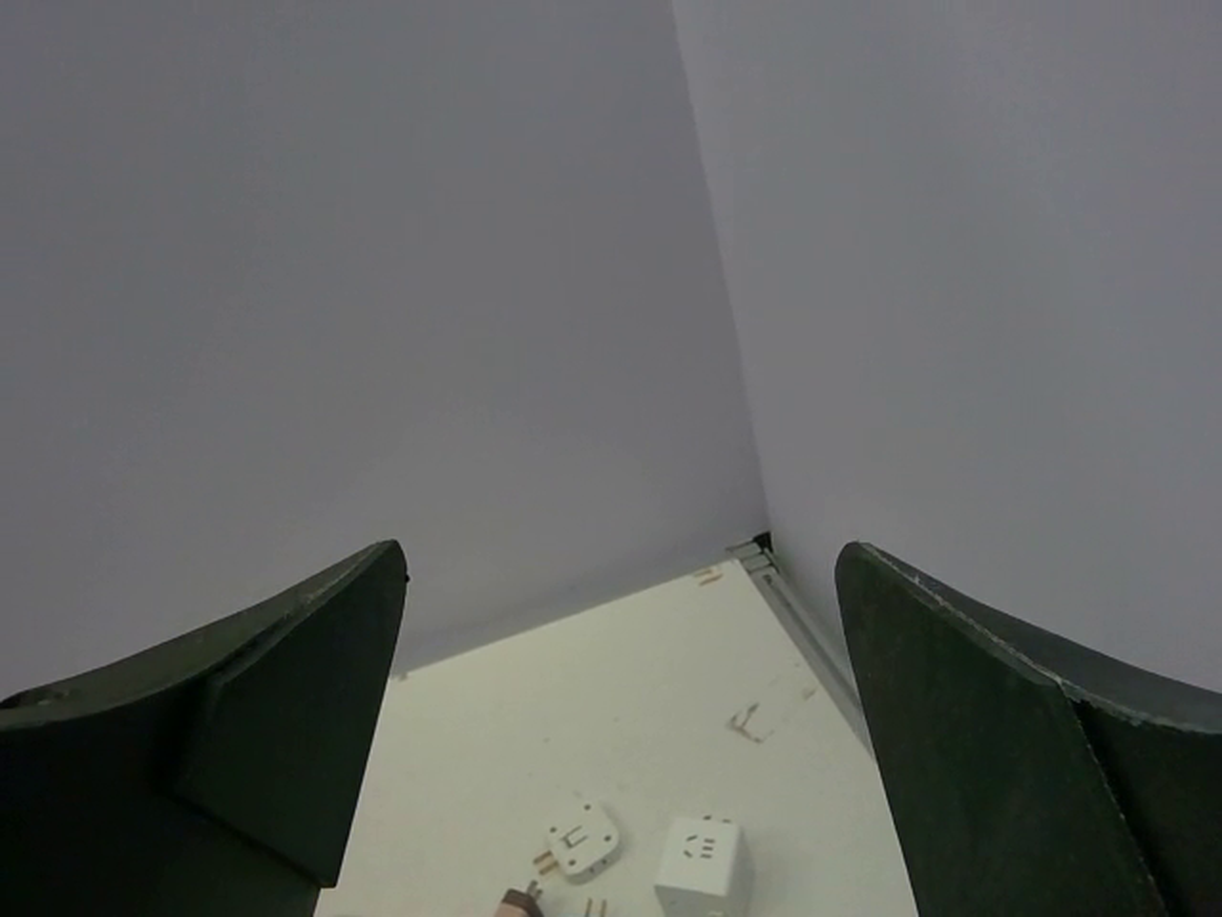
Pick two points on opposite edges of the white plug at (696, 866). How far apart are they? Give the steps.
Actual size ≈ 7.0 cm
Endpoints: (661, 866), (749, 866)
Apparent size = 749 - 661 = 88 px
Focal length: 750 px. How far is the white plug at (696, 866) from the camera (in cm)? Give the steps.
Depth = focal length · actual size / apparent size = 750 · 7.0 / 88 = 59.7 cm
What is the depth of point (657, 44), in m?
0.724
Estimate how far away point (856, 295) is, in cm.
57.2
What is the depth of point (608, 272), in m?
0.813
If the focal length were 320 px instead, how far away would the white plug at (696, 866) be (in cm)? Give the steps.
Depth = focal length · actual size / apparent size = 320 · 7.0 / 88 = 25.5 cm
